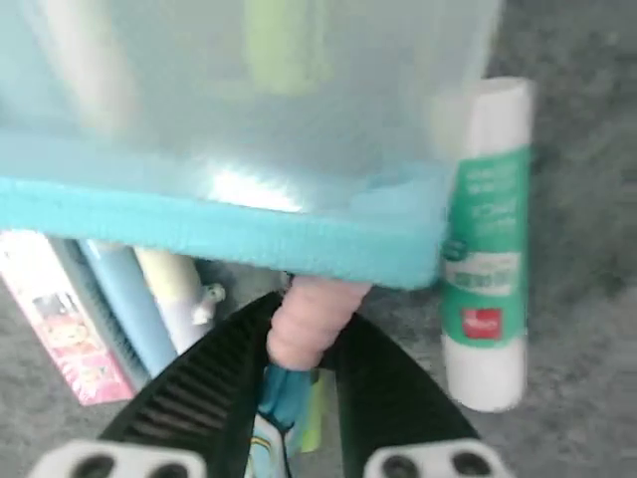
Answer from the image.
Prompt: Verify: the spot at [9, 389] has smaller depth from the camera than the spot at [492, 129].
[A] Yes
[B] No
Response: [B] No

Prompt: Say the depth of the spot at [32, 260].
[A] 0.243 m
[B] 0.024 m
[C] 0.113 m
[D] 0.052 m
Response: [C] 0.113 m

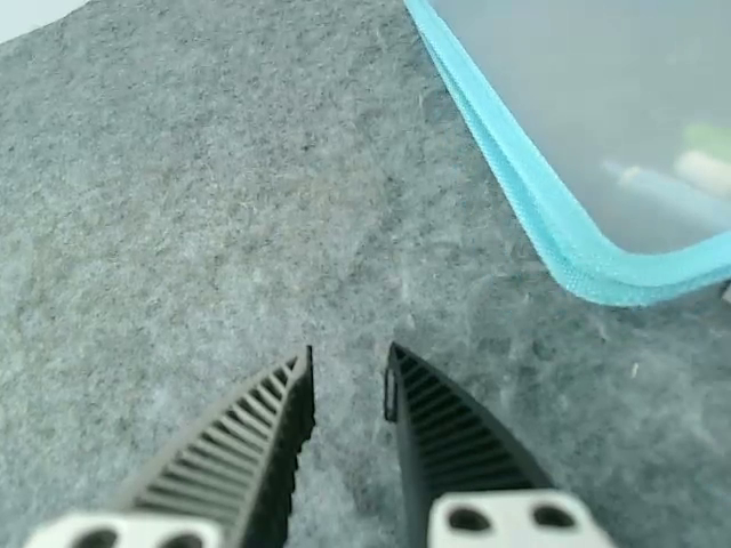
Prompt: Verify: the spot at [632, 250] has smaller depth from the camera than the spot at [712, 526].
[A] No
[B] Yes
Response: [A] No

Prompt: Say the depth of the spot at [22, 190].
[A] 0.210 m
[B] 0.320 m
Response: [B] 0.320 m

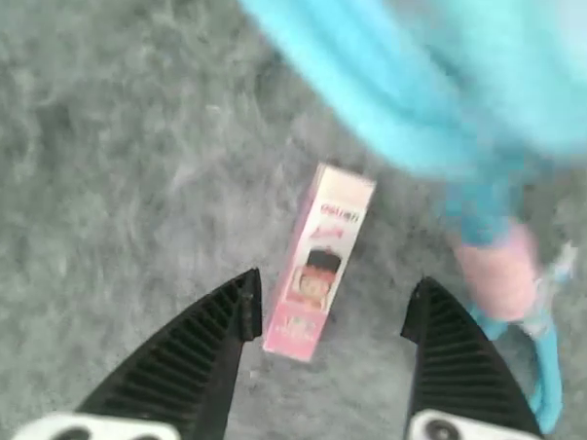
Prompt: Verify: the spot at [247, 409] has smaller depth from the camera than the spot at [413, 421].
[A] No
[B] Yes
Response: [A] No

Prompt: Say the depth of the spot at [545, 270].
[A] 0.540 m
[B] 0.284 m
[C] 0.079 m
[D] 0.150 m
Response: [D] 0.150 m

